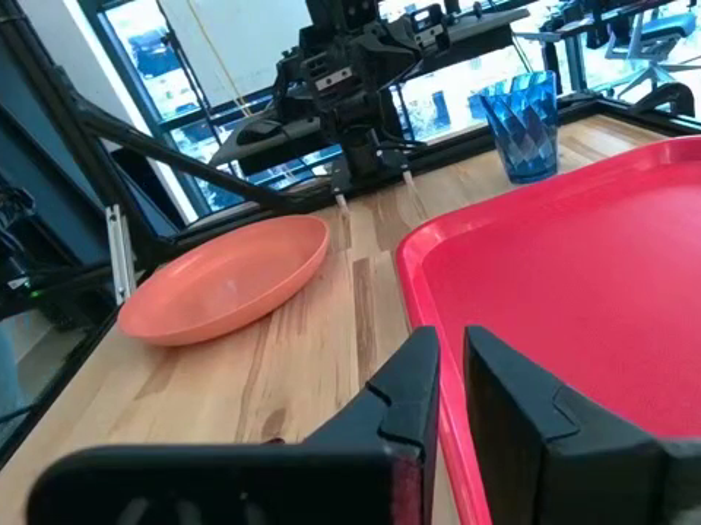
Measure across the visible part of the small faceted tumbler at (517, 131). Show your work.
Actual size ≈ 7.3 cm
Edge pixels: (495, 141), (555, 116)
Apparent size = √((555 − 495)² + (141 − 116)²) = 65 px
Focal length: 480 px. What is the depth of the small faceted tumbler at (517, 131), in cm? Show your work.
Depth = focal length × actual size ÷ apparent size = 480 × 7.3 ÷ 65 = 53.9 cm
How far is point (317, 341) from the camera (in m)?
0.42
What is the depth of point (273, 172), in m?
1.11
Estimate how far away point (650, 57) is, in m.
3.31
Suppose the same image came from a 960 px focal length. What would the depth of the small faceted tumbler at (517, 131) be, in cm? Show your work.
Depth = focal length × actual size ÷ apparent size = 960 × 7.3 ÷ 65 = 107.8 cm
